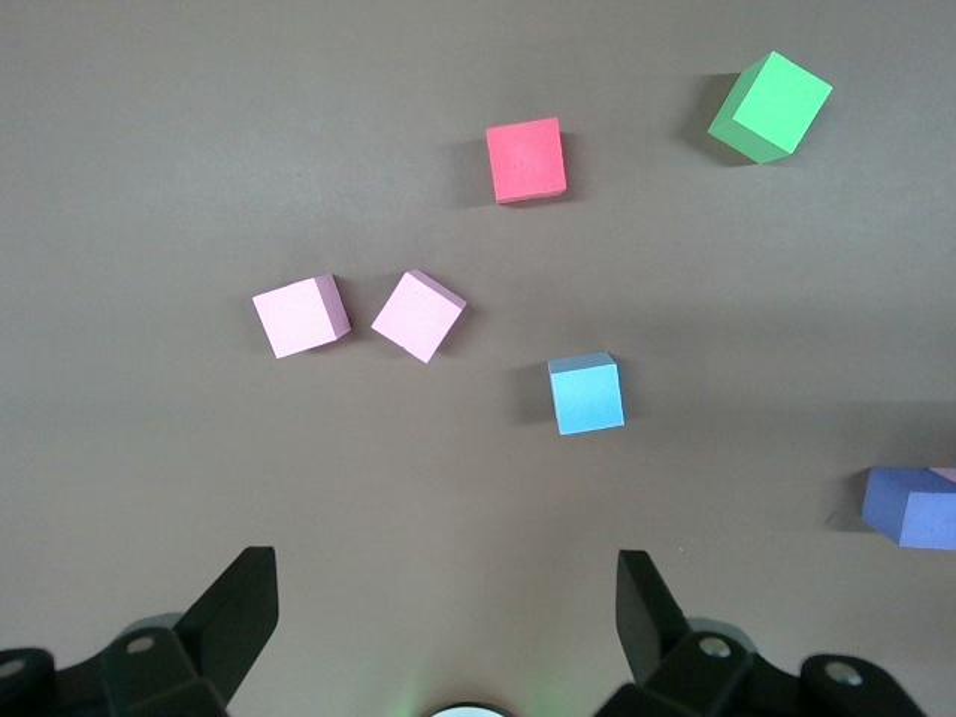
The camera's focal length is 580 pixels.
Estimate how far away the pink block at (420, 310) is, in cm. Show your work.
Actual size ≈ 6.5 cm
Edge pixels: (399, 344), (438, 284)
Size in the image = √((438 − 399)² + (344 − 284)²) = 72 px
Depth = focal length × actual size ÷ size in the image = 580 × 6.5 ÷ 72 = 52.4 cm
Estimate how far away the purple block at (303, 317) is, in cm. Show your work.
Actual size ≈ 6.0 cm
Edge pixels: (292, 284), (313, 347)
Size in the image = √((313 − 292)² + (347 − 284)²) = 66 px
Depth = focal length × actual size ÷ size in the image = 580 × 6.0 ÷ 66 = 52.7 cm
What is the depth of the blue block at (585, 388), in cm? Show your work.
Actual size ≈ 7.2 cm
Edge pixels: (580, 355), (592, 429)
Size in the image = √((592 − 580)² + (429 − 355)²) = 75 px
Depth = focal length × actual size ÷ size in the image = 580 × 7.2 ÷ 75 = 55.7 cm
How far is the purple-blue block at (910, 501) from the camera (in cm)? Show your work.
Actual size ≈ 7.8 cm
Edge pixels: (908, 545), (912, 469)
Size in the image = √((912 − 908)² + (545 − 469)²) = 76 px
Depth = focal length × actual size ÷ size in the image = 580 × 7.8 ÷ 76 = 59.5 cm
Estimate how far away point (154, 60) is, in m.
0.54
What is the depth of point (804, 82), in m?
0.47
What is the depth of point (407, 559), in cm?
64.1
